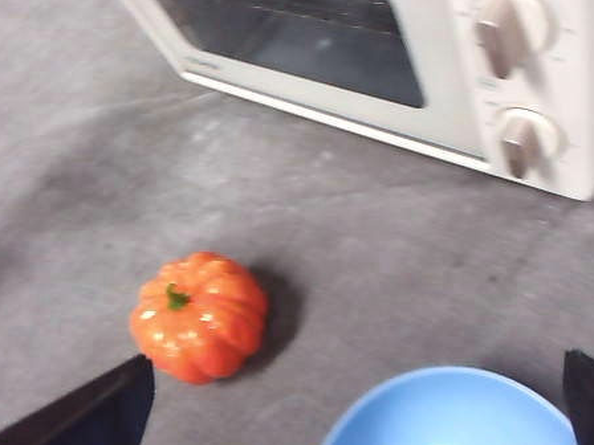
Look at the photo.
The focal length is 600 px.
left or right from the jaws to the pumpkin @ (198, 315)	left
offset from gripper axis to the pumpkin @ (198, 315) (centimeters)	9.6 left / 10.6 down
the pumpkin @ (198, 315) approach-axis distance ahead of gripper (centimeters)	21.1
